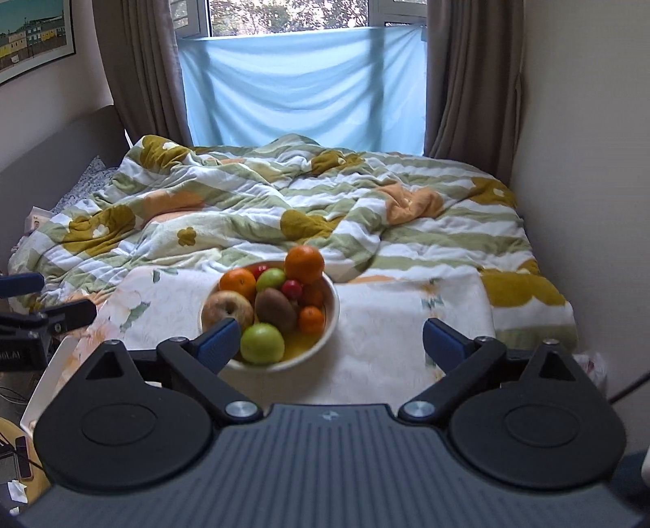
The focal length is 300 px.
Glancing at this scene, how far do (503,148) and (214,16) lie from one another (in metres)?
1.60

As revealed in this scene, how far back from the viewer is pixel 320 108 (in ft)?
4.69

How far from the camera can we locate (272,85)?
138.0cm

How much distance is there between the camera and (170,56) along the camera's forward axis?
1.11 m

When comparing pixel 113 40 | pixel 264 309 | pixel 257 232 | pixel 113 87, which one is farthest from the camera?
pixel 113 87

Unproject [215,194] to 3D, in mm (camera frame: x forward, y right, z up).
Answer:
(993, -394, 191)

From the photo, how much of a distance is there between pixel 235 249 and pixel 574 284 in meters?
1.03

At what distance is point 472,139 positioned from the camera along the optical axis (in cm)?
125.0

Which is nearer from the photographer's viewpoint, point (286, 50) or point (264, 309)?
point (264, 309)

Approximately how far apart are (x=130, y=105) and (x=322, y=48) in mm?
1089

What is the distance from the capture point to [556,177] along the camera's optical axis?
80.8 centimetres

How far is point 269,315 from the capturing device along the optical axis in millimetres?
372

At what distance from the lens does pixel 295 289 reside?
396 mm

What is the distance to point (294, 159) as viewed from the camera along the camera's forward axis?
118.2cm

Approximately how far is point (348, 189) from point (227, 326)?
0.96 meters

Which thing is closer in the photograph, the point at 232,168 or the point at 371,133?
the point at 232,168

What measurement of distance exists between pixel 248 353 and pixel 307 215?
58.3 centimetres

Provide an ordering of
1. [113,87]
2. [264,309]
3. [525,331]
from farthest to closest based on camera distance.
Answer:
[113,87] → [525,331] → [264,309]

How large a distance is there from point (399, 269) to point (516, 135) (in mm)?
921

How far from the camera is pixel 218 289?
16.76 inches

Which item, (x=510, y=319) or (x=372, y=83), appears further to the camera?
(x=372, y=83)

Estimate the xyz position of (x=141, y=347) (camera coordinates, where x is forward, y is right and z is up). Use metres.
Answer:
(0.378, -0.284, -0.149)

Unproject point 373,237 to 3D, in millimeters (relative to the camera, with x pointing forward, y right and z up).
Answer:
(825, 123, 34)
